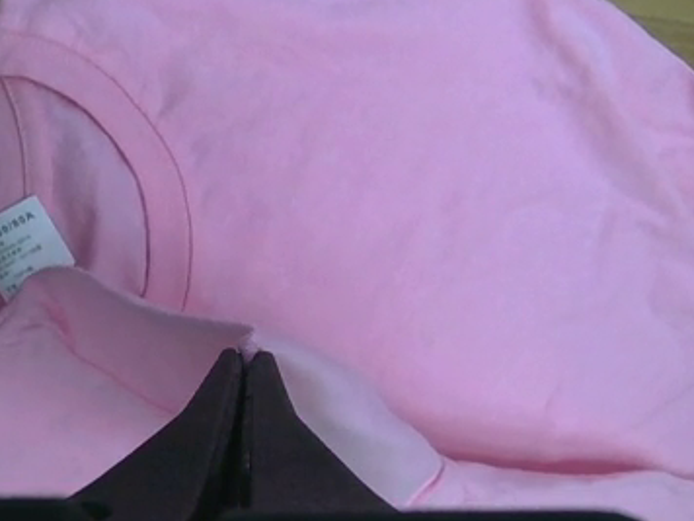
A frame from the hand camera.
[request] Say which is nearer to the lens: point <521, 248> or point <219, 428>. Return JSON.
[reply] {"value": "point <219, 428>"}
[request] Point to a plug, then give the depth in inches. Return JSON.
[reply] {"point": null, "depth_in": null}
[request] Give a pixel on the pink shirt, and its distance along the optical axis in inches. Return JSON.
[reply] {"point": [468, 162], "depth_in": 15.1}
[request] Give the depth of point <683, 283> relative to the camera. Measure in inches. Return JSON.
[reply] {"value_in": 18.5}
